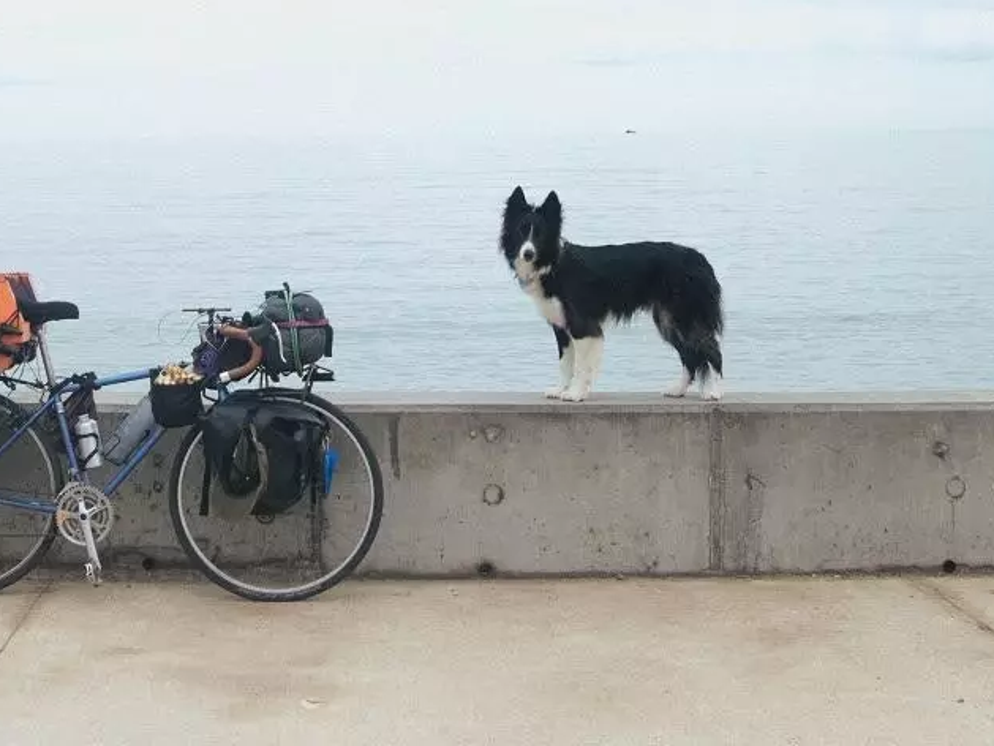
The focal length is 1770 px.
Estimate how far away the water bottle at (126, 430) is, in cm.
719.1
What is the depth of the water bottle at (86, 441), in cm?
716.4
